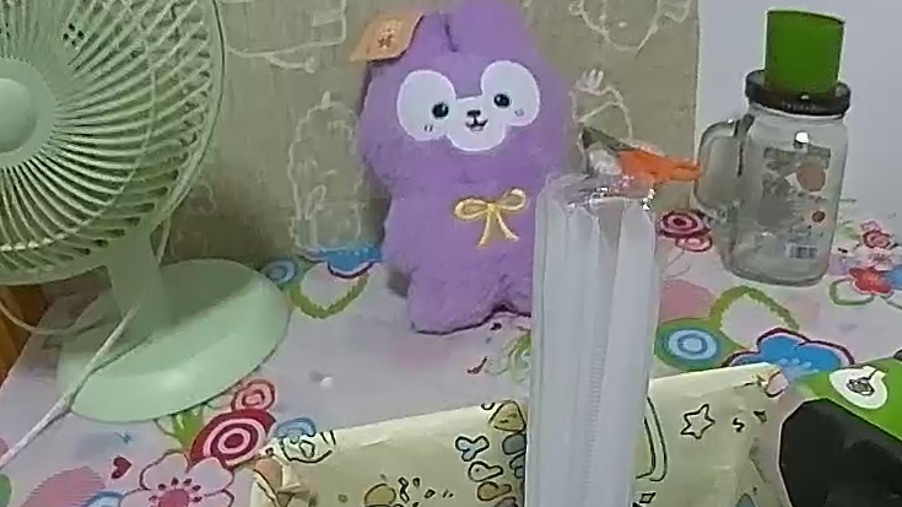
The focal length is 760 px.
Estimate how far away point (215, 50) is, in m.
0.315
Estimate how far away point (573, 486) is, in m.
0.111
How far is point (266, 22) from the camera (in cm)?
47.2
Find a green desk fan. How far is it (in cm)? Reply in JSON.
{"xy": [31, 41], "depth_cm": 24.9}
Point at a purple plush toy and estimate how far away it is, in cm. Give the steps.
Location: (466, 123)
Endpoints: (379, 180), (566, 140)
Size in the image = sqrt((566 - 379)^2 + (180 - 140)^2) = 191 px
Real size ≈ 12.4 cm
Distance = focal length * real size / size in the image = 760 * 12.4 / 191 = 49.3 cm
